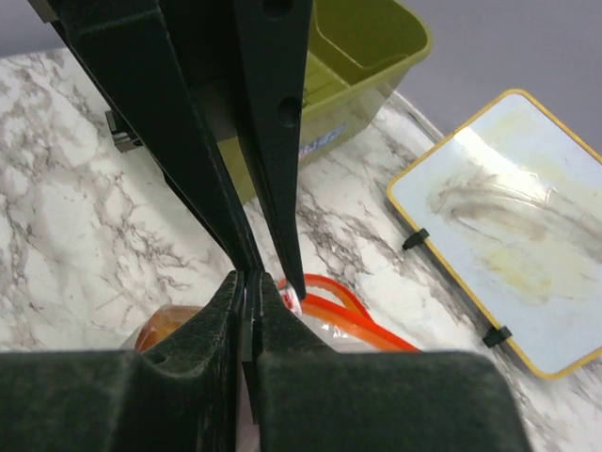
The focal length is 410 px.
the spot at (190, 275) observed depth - 43.6 cm
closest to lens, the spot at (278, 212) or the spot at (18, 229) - the spot at (278, 212)
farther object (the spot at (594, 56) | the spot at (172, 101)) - the spot at (594, 56)
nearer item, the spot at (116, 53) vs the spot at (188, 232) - the spot at (116, 53)
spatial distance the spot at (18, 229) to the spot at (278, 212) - 38.9 cm
